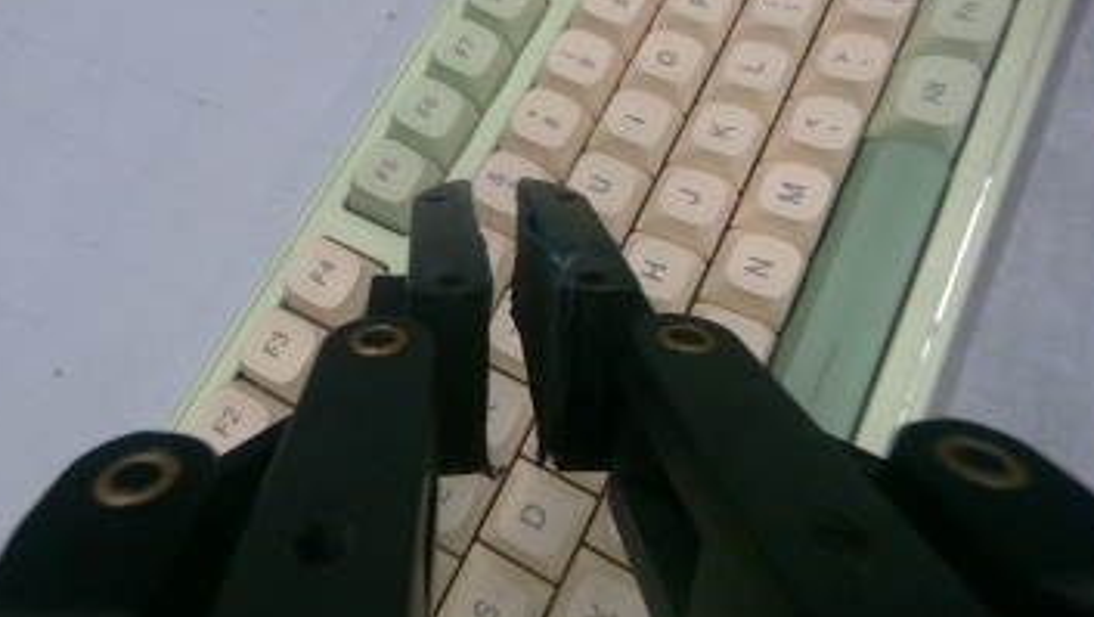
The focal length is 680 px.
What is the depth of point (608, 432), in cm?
8.8
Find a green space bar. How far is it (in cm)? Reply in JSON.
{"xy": [866, 258], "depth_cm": 13.6}
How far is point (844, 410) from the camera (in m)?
0.127
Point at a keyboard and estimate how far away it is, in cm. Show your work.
Location: (760, 72)
Opposite edges: (406, 60), (935, 384)
Span in the image = sqrt((935 - 406)^2 + (384 - 60)^2) = 620 px
Physical span ≈ 13.9 cm
Distance = focal length * physical span / span in the image = 680 * 13.9 / 620 = 15.2 cm
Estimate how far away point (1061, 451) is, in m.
0.140
